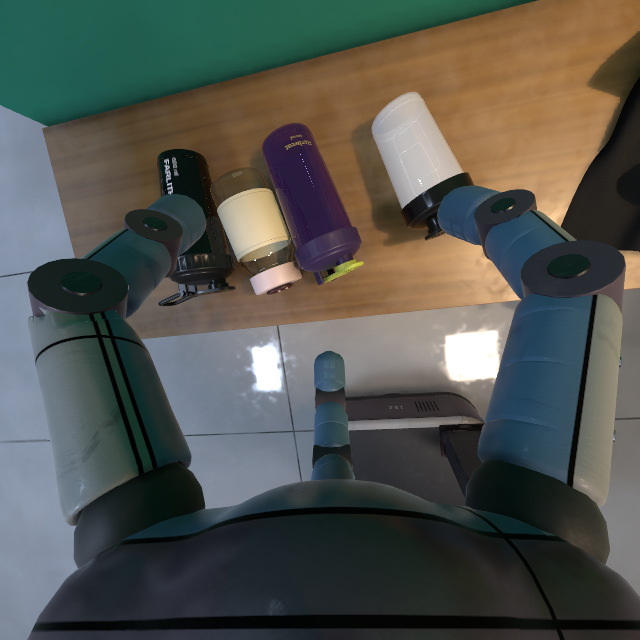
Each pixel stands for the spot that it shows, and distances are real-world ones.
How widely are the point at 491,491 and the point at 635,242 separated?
51.0 centimetres

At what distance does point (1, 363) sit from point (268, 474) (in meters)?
1.375

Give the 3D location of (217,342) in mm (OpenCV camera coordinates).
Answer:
(-421, 92, 1199)

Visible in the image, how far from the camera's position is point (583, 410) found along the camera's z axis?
0.157 feet

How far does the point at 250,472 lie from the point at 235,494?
142mm

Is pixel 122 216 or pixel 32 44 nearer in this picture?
pixel 32 44

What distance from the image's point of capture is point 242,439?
1.261 m

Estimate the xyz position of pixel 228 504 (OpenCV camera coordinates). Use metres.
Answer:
(-0.417, 0.841, 1.331)

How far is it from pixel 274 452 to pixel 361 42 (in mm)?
1295

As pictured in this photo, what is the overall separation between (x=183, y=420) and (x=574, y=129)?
1474mm

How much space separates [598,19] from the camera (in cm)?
35.0

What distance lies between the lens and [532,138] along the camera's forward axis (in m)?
0.380

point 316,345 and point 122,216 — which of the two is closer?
point 122,216

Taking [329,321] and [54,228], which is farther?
[54,228]

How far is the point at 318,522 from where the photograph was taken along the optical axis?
0.028 meters

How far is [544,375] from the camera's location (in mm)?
52

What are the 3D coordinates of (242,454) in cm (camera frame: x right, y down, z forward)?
(-33.8, 58.7, 127.4)

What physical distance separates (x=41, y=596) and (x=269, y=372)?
76.64 inches

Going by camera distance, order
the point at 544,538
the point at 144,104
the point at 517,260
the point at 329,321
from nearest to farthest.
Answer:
the point at 544,538, the point at 517,260, the point at 144,104, the point at 329,321

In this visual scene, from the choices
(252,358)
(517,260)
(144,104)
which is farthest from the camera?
(252,358)

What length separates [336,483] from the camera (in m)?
0.035

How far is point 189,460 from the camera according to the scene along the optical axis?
5.7cm

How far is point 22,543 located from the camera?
157.9 centimetres
